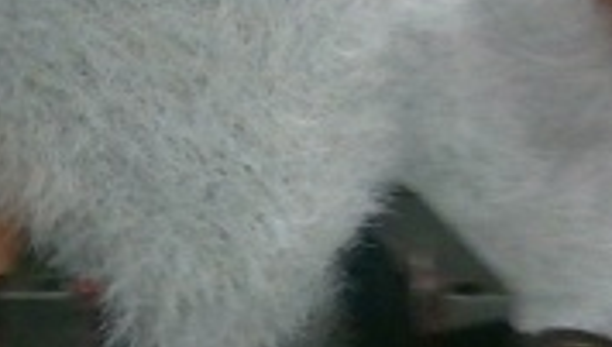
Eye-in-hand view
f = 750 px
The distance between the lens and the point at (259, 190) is 3.1 in.
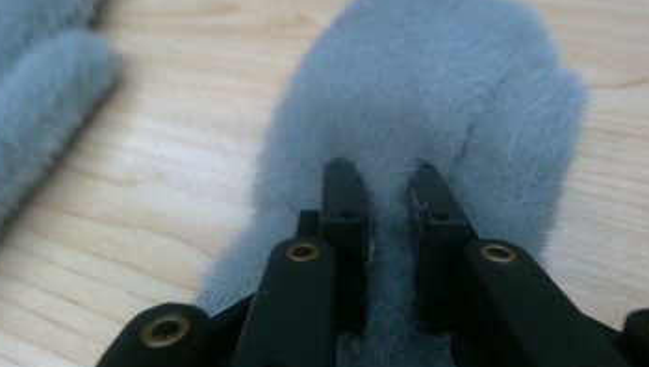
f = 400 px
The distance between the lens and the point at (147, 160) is 6.0 in.
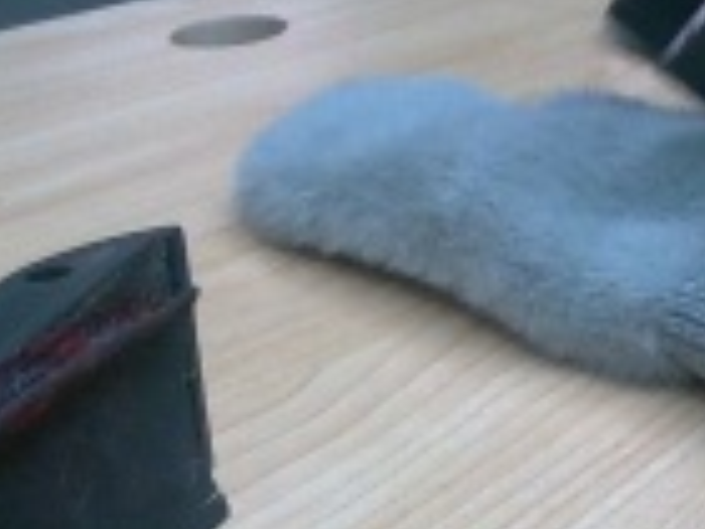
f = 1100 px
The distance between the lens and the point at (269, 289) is 11.4 in.
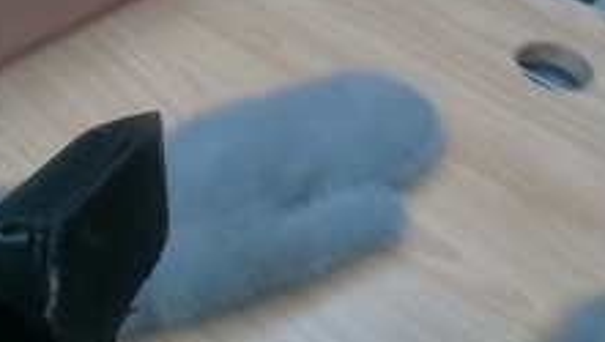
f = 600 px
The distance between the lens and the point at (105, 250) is 3.0 in.
